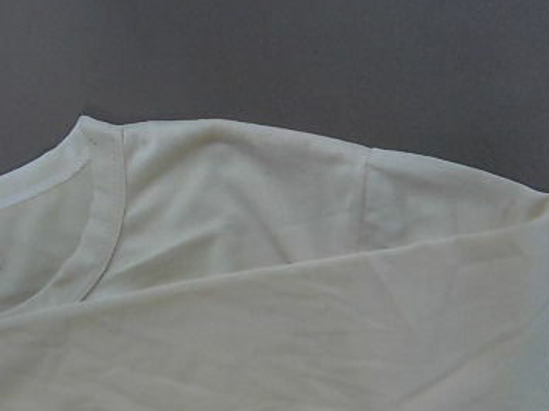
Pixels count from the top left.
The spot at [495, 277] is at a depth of 27.6 centimetres.
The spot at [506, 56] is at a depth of 27.8 centimetres.
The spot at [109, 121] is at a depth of 33.0 centimetres.
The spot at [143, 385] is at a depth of 33.1 centimetres.
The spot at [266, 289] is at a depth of 30.9 centimetres.
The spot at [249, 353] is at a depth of 31.4 centimetres.
